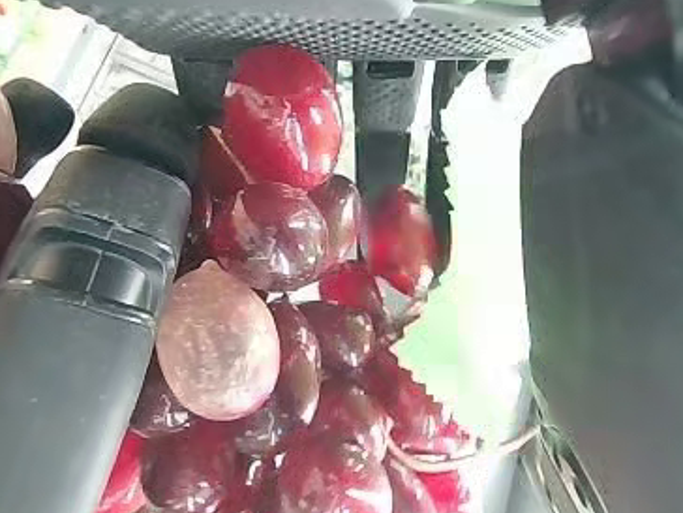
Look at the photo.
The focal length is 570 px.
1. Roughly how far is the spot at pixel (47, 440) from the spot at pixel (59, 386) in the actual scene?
Around 0.7 centimeters.
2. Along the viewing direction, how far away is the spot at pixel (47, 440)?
Around 7.4 centimeters.
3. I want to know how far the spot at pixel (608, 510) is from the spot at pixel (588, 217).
Around 4.8 centimeters.
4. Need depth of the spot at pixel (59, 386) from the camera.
Around 7.5 centimeters.
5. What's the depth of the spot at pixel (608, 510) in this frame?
Around 9.1 centimeters.
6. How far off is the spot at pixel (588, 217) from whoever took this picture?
Around 7.4 centimeters.
